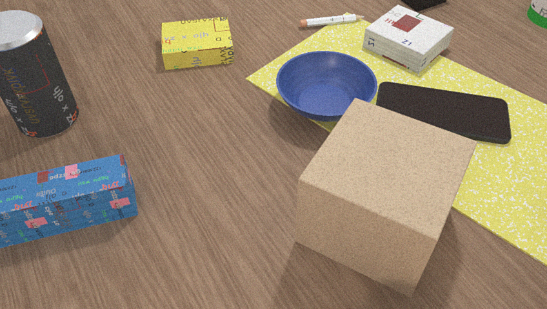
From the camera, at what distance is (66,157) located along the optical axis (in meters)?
0.501

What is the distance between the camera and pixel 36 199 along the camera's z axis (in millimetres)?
406

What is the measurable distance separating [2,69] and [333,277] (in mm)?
358

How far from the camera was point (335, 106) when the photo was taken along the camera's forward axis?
54.2 centimetres

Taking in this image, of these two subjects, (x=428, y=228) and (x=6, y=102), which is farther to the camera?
(x=6, y=102)

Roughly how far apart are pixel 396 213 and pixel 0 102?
0.476 metres

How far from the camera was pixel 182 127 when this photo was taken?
1.738 feet

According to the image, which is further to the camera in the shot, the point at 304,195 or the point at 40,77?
the point at 40,77

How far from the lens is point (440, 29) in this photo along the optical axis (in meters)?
0.599

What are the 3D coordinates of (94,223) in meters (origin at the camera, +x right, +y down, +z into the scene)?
(-0.166, 0.064, 0.441)

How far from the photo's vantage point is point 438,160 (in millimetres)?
375

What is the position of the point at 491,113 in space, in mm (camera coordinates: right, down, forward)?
(241, -45, 527)

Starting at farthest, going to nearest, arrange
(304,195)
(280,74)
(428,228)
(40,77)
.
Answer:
(280,74)
(40,77)
(304,195)
(428,228)

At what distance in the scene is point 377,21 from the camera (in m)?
0.611

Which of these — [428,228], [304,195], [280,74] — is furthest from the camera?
[280,74]

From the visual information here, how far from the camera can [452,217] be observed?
17.64 inches

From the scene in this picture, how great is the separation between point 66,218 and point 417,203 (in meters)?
0.301

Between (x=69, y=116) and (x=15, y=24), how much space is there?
0.108 m

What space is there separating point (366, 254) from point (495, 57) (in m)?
0.372

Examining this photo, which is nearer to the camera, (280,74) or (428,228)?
(428,228)

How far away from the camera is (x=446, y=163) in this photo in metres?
0.373

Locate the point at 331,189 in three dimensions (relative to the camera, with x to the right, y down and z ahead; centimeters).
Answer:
(4.3, 2.6, 35.6)

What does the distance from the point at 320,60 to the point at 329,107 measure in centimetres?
6.4
